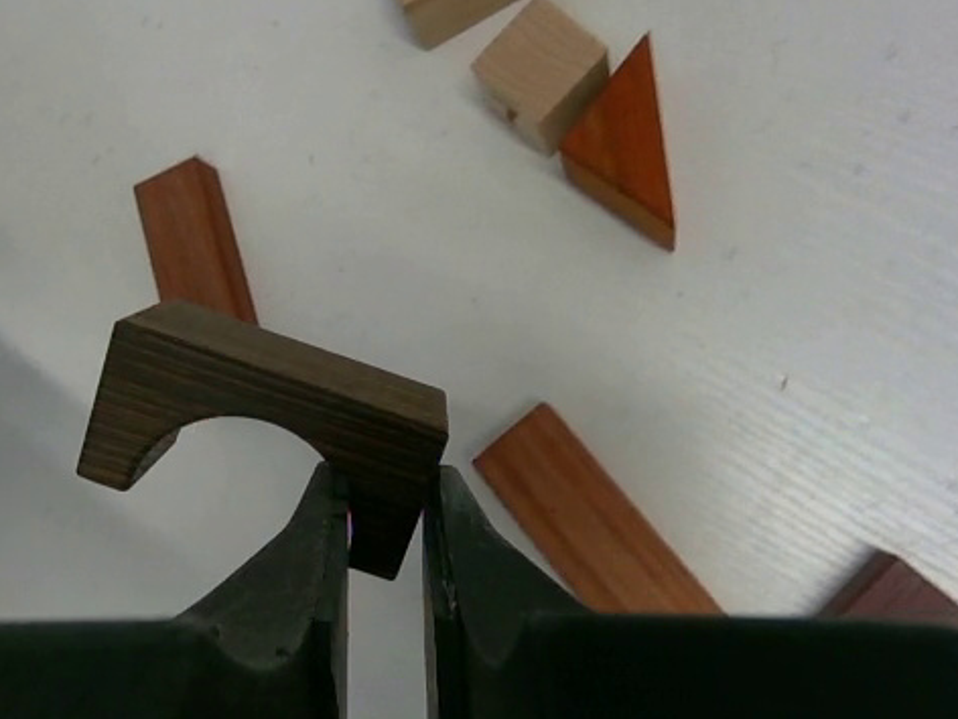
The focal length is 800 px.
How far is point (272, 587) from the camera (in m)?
0.089
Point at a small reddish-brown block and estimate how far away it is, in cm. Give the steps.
Pixel: (616, 159)
Edge pixels: (563, 156), (662, 142)
Size in the image = √((662 - 563)² + (156 - 142)²) = 100 px
Physical size ≈ 2.7 cm
Depth = focal length × physical size / size in the image = 800 × 2.7 / 100 = 21.6 cm
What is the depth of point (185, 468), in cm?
28.5
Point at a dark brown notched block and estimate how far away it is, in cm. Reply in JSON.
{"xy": [181, 364], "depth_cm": 13.1}
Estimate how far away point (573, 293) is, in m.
0.251
